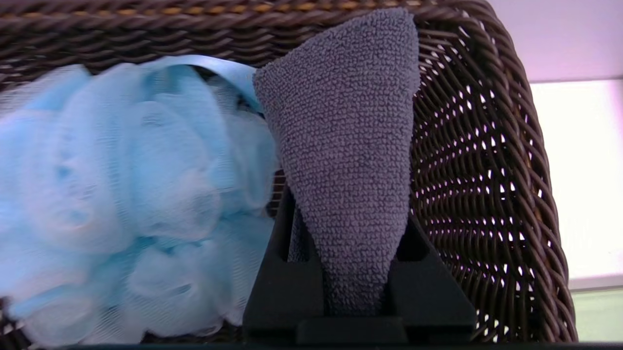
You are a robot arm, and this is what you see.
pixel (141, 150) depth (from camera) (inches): 5
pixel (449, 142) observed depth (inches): 8
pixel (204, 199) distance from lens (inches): 5
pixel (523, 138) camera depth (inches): 6
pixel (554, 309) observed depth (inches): 5
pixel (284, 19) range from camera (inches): 6
